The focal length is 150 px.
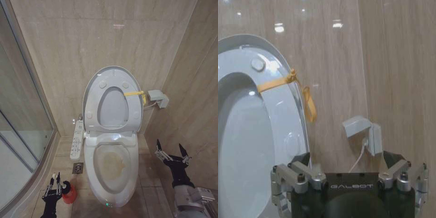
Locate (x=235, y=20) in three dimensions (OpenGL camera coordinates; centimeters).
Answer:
(-39.8, 29.1, -70.7)

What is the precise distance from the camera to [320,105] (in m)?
0.691

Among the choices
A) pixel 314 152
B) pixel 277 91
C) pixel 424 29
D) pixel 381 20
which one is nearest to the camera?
pixel 424 29

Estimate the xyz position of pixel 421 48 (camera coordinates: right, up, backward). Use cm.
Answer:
(22.3, 10.6, -34.0)

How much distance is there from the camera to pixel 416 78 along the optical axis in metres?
0.369

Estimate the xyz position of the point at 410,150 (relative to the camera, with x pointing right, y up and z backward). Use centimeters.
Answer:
(23.8, -8.9, -41.7)

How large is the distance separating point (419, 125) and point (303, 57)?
0.519 metres

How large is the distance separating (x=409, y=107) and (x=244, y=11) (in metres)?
0.736

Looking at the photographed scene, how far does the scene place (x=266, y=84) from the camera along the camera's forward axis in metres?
0.421

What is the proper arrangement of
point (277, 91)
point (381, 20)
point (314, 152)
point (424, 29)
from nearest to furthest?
point (424, 29)
point (277, 91)
point (381, 20)
point (314, 152)

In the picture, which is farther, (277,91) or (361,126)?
(361,126)

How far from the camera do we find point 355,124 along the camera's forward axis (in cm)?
56.7

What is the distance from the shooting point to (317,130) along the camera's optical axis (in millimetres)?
687

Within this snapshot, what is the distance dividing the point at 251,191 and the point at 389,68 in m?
0.501

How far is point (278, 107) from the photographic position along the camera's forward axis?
0.397 m

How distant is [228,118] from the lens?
463 millimetres

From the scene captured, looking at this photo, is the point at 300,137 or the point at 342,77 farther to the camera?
the point at 342,77

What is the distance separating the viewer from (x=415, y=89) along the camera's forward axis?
0.374 m

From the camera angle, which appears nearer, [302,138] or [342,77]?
[302,138]

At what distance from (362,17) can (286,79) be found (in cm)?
48.9

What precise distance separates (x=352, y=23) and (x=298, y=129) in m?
0.525

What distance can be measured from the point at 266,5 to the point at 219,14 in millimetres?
199

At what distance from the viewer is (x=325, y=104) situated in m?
0.691
